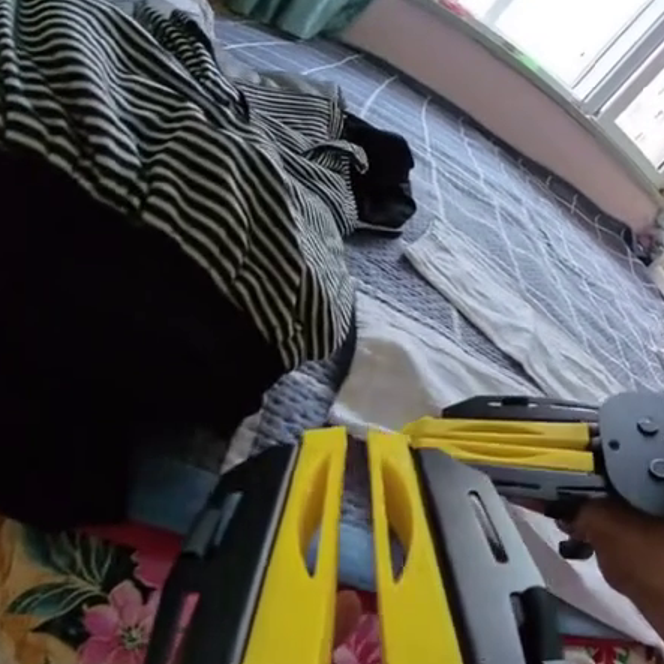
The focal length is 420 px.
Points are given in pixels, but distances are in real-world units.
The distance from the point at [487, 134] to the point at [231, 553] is 2.049 meters.
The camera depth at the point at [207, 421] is 0.193 meters.
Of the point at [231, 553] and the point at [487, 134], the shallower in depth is the point at [231, 553].
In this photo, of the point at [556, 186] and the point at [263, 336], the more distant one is the point at [556, 186].
